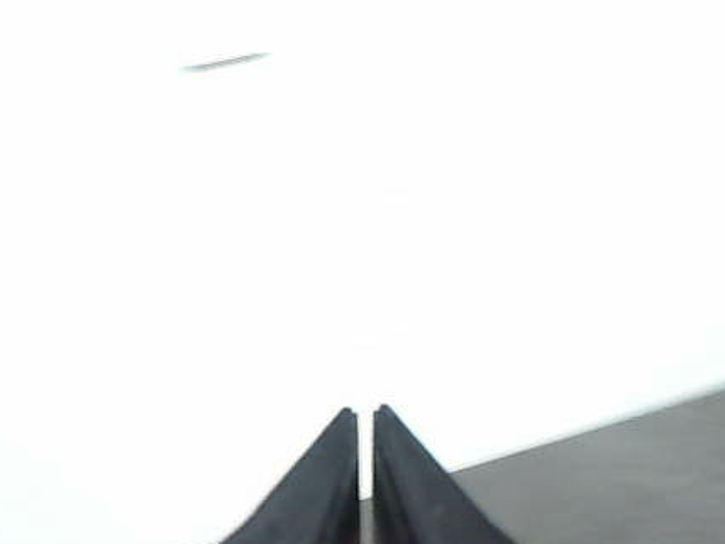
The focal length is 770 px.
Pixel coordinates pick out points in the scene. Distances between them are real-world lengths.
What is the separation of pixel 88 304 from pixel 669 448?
58.8cm

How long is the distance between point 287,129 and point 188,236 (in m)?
0.13

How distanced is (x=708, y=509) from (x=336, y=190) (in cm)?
43.8

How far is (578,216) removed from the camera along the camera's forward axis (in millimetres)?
796

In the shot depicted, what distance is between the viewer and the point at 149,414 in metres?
0.73

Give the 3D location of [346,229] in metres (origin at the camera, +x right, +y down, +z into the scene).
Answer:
(-0.015, -0.041, 0.736)

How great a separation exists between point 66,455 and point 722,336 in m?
0.70

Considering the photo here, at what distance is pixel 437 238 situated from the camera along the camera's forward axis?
76.1cm

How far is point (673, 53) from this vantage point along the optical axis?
30.85 inches

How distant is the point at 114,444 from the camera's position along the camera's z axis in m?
0.73

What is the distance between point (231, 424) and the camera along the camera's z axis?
29.59 inches

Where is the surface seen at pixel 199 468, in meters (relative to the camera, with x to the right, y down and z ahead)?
(-0.158, 0.190, 0.753)

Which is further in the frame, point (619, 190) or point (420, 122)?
point (619, 190)

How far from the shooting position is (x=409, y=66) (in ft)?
2.36

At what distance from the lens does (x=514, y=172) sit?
0.77 meters

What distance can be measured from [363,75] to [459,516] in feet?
2.16

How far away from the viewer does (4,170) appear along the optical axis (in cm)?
65.8

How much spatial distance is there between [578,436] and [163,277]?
0.48 meters

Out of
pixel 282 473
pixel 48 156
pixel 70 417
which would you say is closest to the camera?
pixel 48 156

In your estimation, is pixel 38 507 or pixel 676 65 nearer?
pixel 38 507

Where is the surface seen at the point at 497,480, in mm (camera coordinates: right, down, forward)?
(138, 214, 798)

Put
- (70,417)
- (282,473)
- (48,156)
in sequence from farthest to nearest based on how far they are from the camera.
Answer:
(282,473) > (70,417) > (48,156)

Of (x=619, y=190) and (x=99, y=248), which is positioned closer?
(x=99, y=248)
